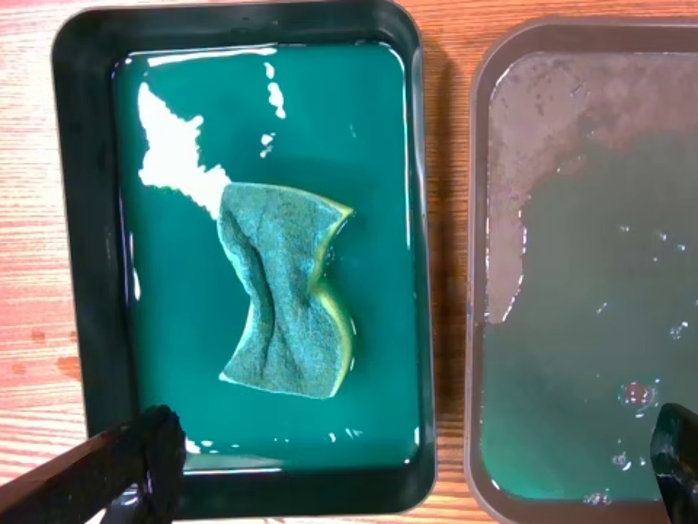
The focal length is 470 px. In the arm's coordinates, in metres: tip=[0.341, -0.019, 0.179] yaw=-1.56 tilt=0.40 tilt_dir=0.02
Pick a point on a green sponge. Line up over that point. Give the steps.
Green sponge: at (279, 223)
Where the gripper would land: (419, 305)
Offset right in the picture ≈ -0.074 m
Offset up in the picture ≈ 0.046 m
Picture right, in the arm's axes = (cos(yaw), sin(yaw)) = (cos(-1.56), sin(-1.56)) = (0.011, -1.000)
Picture up, in the arm's axes = (-sin(yaw), cos(yaw)) = (1.000, 0.011)
Move = offset right · picture right + offset up · picture up = -0.074 · (0.011, -1.000) + 0.046 · (1.000, 0.011) = (0.045, 0.075) m
Goal = tip + move = (0.341, -0.019) + (0.045, 0.075) = (0.386, 0.056) m
Distance to move = √(0.045² + 0.075²) = 0.087 m
Lined up before the move (within 0.02 m)? 0.087 ≥ 0.02, so no
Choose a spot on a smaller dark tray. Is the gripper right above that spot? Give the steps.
Smaller dark tray: at (105, 34)
Where the gripper would land: (419, 305)
Offset right in the picture ≈ -0.165 m
Offset up in the picture ≈ 0.144 m
Picture right, in the arm's axes = (cos(yaw), sin(yaw)) = (cos(-1.56), sin(-1.56)) = (0.011, -1.000)
Picture up, in the arm's axes = (-sin(yaw), cos(yaw)) = (1.000, 0.011)
Move = offset right · picture right + offset up · picture up = -0.165 · (0.011, -1.000) + 0.144 · (1.000, 0.011) = (0.142, 0.167) m
Goal = tip + move = (0.341, -0.019) + (0.142, 0.167) = (0.483, 0.148) m
Distance to move = √(0.142² + 0.167²) = 0.219 m
Lined up (within 0.02 m)? 0.219 ≥ 0.02, so no
